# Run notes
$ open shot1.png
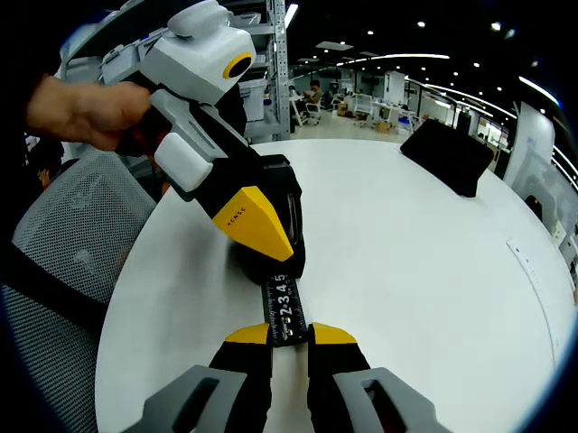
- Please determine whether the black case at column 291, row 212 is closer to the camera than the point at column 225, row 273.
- yes
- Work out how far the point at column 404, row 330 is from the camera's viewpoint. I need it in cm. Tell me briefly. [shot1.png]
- Close to 11.4 cm.
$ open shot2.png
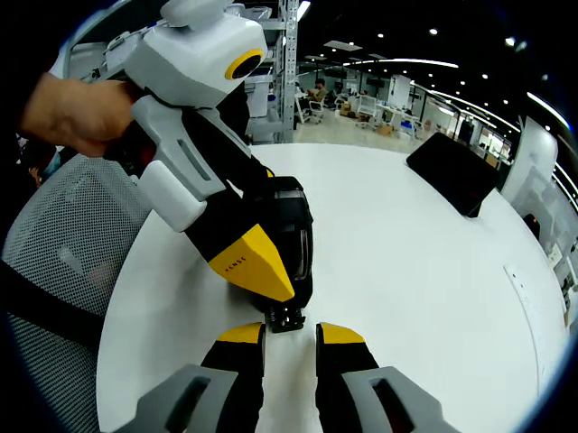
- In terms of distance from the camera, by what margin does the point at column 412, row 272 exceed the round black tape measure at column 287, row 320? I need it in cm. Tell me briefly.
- About 5.0 cm.
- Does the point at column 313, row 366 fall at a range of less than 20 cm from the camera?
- yes
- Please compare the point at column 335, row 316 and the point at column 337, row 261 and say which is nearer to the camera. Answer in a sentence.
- The point at column 335, row 316 is nearer.
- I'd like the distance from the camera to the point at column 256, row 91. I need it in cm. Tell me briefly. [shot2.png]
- 75.6 cm or so.
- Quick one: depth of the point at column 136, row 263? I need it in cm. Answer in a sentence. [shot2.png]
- The point at column 136, row 263 sits about 16.8 cm away.
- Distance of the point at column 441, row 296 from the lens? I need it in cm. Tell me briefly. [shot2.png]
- Looks like 15.1 cm.
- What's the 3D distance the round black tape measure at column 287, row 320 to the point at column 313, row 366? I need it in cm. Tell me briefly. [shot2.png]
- Just about 4.2 cm.
